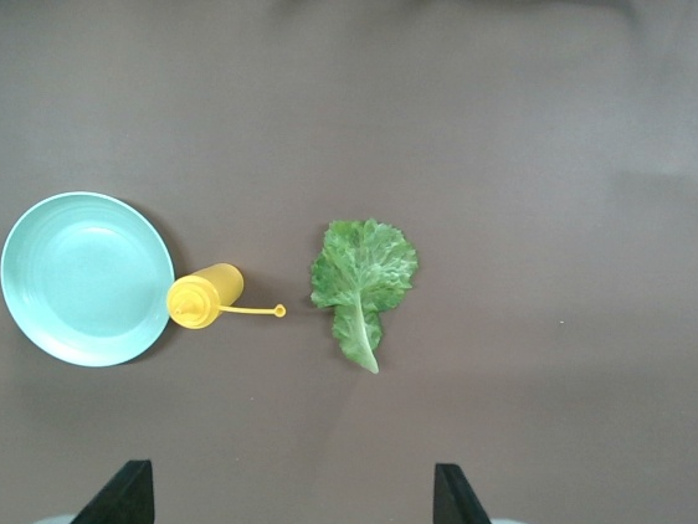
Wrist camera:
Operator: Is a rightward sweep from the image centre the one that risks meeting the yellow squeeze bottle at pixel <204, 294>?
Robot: No.
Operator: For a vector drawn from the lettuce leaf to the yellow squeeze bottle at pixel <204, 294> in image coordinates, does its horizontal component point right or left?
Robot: Left.
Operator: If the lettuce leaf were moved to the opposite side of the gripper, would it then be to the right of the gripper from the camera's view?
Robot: No.
